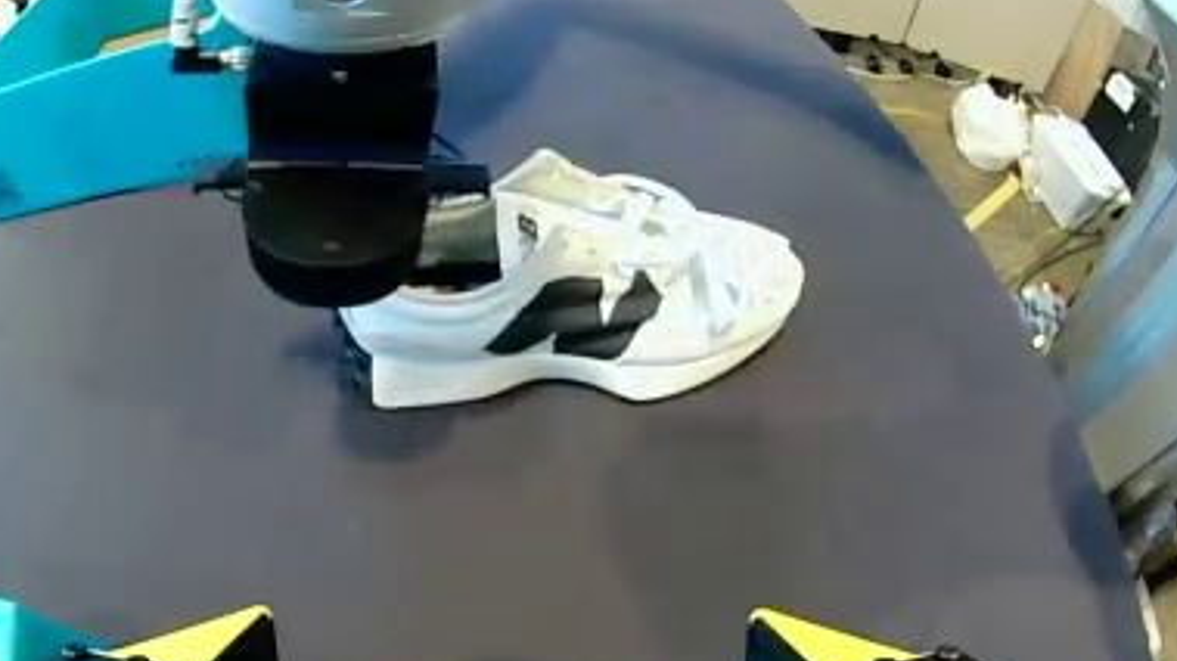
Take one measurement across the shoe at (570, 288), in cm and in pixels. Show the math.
Actual span ≈ 12.5 cm
Edges: (567, 158), (573, 379)
Apparent span = sqrt((573 - 567)^2 + (379 - 158)^2) = 221 px
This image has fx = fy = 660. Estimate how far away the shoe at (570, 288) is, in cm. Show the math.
Distance = focal length * actual span / apparent span = 660 * 12.5 / 221 = 37.3 cm
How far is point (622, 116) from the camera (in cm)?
56.4
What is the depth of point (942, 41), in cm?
206.5
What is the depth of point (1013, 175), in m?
1.858
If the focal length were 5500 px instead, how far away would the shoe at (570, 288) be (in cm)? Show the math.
Distance = focal length * actual span / apparent span = 5500 * 12.5 / 221 = 311.1 cm
